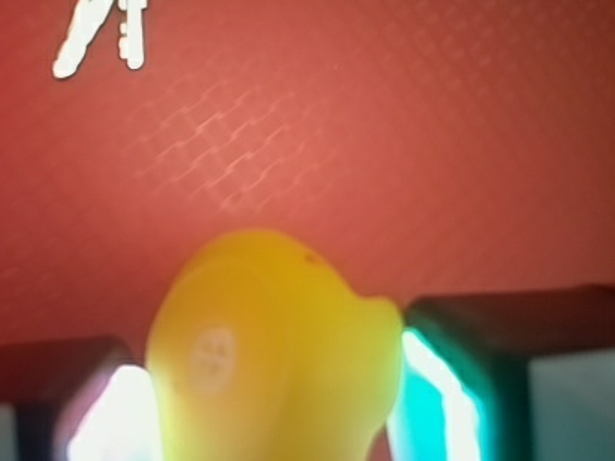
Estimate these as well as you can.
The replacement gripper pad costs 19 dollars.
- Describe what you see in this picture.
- A blurry, rounded yellow object sits between two dark gripper fingers above a red textured surface, with part of some keys visible at the top left.
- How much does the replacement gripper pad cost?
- The replacement gripper pad costs 19 dollars.
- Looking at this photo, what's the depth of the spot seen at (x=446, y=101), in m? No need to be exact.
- about 0.18 m
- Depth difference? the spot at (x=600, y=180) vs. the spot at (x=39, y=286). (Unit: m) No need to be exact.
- about 0.05 m
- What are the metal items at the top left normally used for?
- Opening locks
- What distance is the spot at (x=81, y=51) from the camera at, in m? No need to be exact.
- about 0.15 m
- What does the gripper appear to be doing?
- Gripping a yellow object
